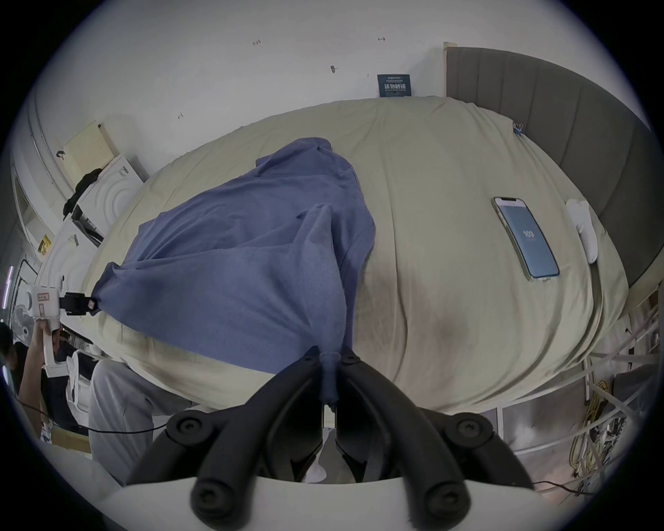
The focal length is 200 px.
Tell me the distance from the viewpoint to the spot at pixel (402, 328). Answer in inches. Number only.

6.7

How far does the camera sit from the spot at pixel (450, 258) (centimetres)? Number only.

19.8

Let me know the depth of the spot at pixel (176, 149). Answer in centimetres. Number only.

94.3

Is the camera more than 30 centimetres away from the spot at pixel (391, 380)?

No.

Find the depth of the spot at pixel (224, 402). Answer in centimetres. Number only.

16.1

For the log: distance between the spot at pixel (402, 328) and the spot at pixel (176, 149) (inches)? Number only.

65.6

